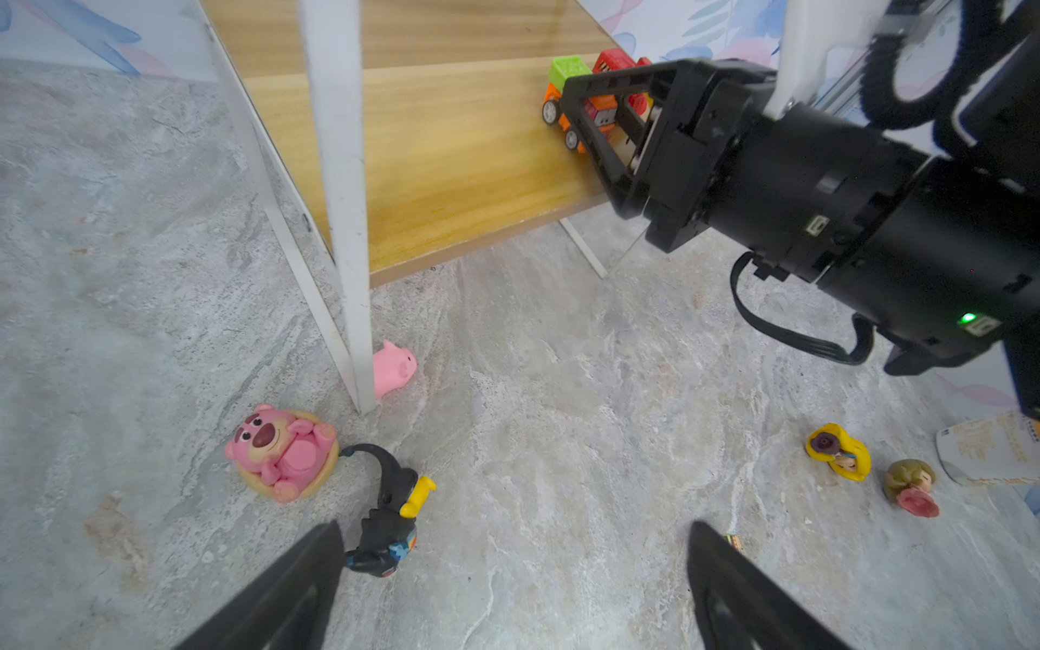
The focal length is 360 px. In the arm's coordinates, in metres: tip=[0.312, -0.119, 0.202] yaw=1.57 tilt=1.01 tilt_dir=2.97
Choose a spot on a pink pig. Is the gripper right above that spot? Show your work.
Pink pig: at (395, 368)
Where the gripper would land: (434, 554)
Offset right in the picture ≈ -0.043 m
Offset up in the picture ≈ 0.115 m
Picture right, in the arm's axes = (cos(yaw), sin(yaw)) = (cos(1.57), sin(1.57)) = (0.001, 1.000)
Picture up, in the arm's axes = (-sin(yaw), cos(yaw)) = (-1.000, 0.001)
Move = offset right × picture right + offset up × picture up = -0.043 × (0.001, 1.000) + 0.115 × (-1.000, 0.001) = (-0.115, -0.043) m
Target = tip + move = (0.312, -0.119) + (-0.115, -0.043) = (0.197, -0.162) m
Distance to move = √((-0.115)² + (-0.043)²) = 0.123 m
Lined up (within 0.02 m)? 0.123 ≥ 0.02, so no
